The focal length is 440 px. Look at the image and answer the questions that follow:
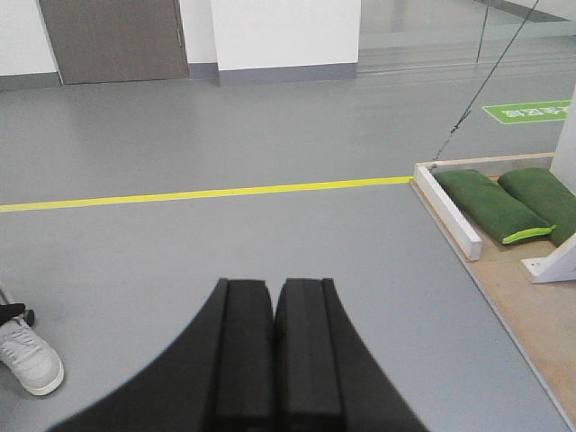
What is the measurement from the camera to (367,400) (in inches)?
3.50

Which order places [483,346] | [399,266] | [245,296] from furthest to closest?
[399,266] → [483,346] → [245,296]

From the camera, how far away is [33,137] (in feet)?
8.12

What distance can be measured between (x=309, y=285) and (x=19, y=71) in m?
3.62

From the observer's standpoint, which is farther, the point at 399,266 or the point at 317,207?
the point at 317,207

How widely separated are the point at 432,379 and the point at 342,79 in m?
2.33

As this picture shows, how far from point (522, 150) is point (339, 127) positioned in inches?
34.41

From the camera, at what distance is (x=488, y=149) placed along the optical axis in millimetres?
2107

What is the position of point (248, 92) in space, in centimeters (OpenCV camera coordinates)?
(-18.0, -68.6, 292.7)

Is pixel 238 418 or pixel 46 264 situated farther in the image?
pixel 46 264

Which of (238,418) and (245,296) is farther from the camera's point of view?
(245,296)

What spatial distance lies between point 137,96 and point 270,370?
308.0 centimetres

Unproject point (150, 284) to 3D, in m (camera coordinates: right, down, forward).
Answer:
(-0.398, 0.281, 1.416)

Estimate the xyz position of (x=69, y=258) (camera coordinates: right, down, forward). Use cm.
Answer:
(-71.3, 21.6, 154.9)

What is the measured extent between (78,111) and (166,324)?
1989 mm

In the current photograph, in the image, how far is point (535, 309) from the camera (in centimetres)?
123.6

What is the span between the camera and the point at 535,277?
1.31m

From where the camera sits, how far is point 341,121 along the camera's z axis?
8.050 ft

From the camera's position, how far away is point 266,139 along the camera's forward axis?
2306 millimetres

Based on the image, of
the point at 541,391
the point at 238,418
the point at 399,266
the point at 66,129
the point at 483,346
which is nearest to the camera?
the point at 238,418

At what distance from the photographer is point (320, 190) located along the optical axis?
1.84m

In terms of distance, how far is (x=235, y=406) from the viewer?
8.7 centimetres

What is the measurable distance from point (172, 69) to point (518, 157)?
2349 mm
